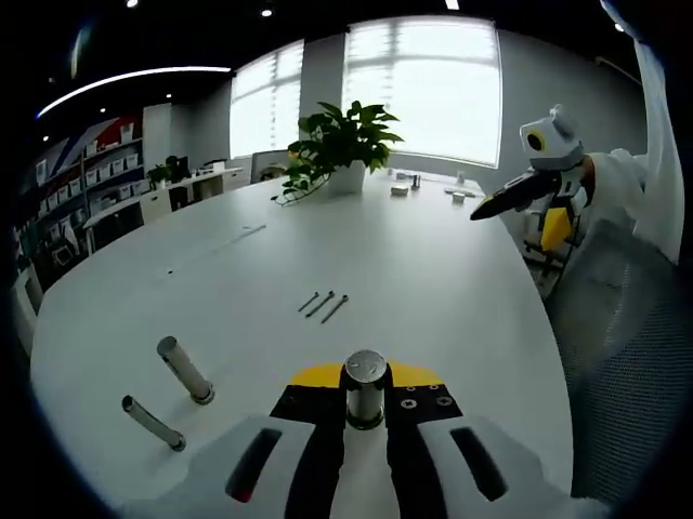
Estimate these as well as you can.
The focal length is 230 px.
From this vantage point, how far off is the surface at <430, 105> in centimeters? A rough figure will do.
189 cm

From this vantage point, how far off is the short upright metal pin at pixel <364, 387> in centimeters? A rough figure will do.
10 cm

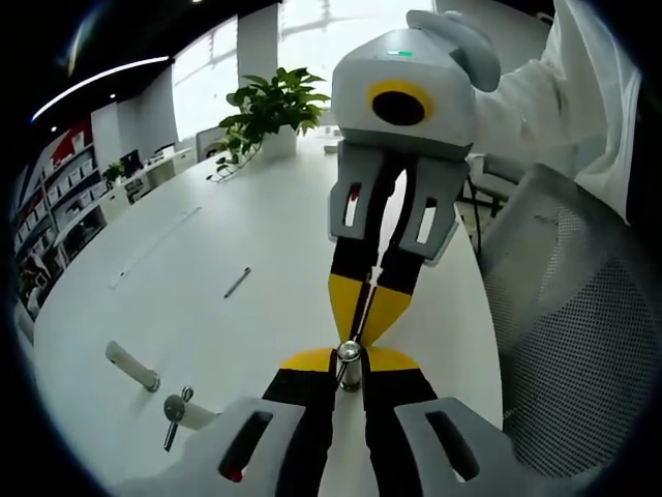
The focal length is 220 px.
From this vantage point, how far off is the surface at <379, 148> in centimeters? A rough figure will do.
12 cm

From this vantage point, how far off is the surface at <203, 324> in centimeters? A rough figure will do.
20 cm

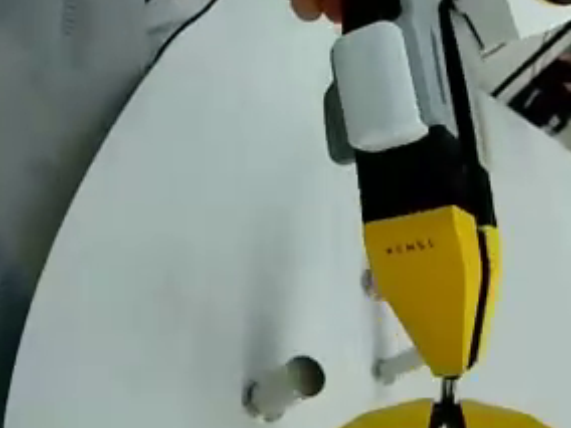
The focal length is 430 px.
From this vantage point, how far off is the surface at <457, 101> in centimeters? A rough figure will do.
14 cm

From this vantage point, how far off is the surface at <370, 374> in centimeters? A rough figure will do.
26 cm

